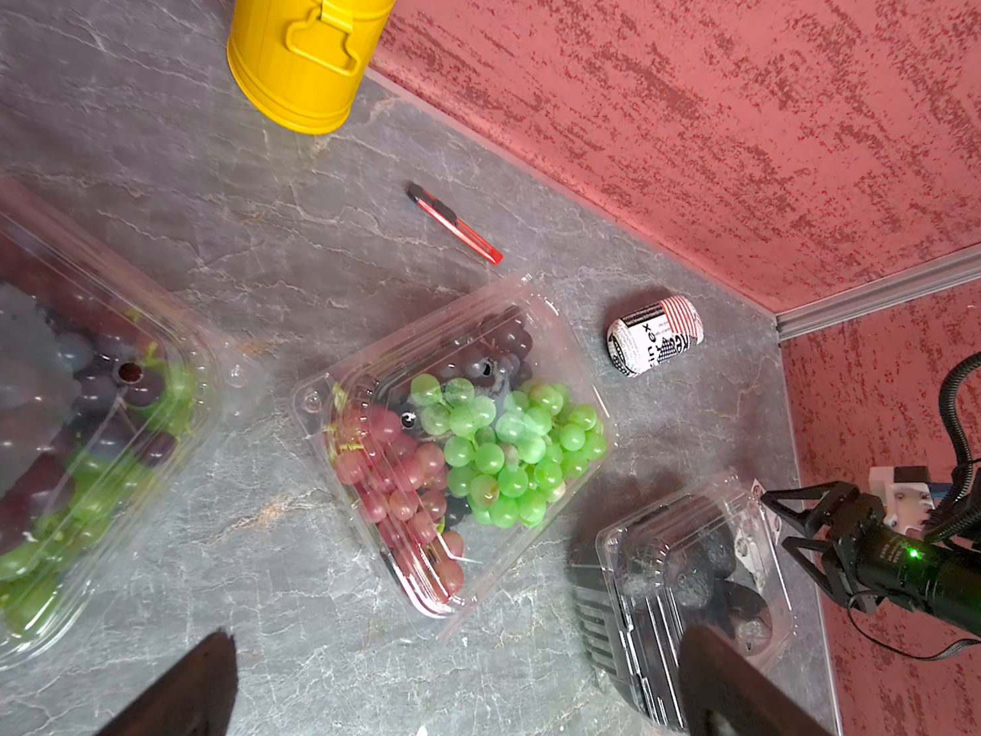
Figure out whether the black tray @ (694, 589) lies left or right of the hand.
Right.
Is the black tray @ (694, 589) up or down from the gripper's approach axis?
Down.
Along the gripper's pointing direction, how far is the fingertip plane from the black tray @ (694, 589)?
7.6 inches.
